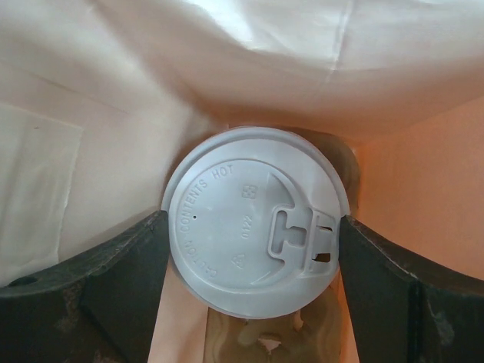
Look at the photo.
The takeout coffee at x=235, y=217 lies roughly 1.0 cm from the fingertips.
